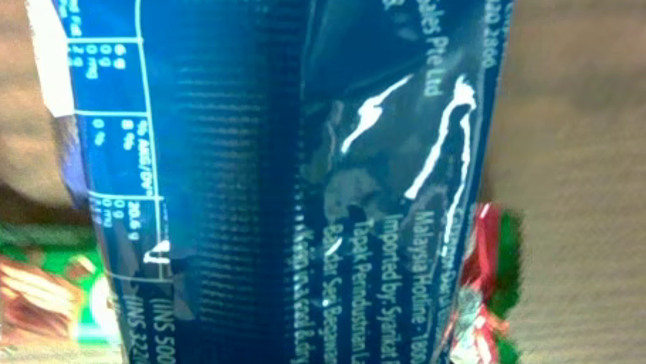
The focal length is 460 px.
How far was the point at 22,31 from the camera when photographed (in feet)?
0.38

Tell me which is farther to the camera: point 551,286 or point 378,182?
point 551,286

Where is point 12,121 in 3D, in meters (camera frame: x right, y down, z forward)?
(-0.084, -0.016, 0.118)

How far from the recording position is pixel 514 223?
11.3 centimetres

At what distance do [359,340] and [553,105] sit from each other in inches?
3.50

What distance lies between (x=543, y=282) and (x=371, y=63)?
0.10m

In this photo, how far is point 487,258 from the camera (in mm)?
110

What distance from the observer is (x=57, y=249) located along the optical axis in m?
0.11

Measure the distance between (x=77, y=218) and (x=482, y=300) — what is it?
4.19 inches

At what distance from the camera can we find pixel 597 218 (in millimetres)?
121

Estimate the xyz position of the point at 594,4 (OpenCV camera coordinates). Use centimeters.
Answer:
(6.4, -4.2, 11.4)

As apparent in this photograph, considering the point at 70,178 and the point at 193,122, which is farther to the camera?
the point at 70,178

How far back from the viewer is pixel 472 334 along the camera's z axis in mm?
109

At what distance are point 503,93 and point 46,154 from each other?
120mm

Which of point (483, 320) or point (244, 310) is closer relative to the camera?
point (244, 310)

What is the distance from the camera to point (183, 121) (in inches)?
1.94

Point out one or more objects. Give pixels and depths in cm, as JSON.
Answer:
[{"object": "blue packet", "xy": [297, 179], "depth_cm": 5.1}]

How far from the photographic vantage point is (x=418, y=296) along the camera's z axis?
2.20 inches
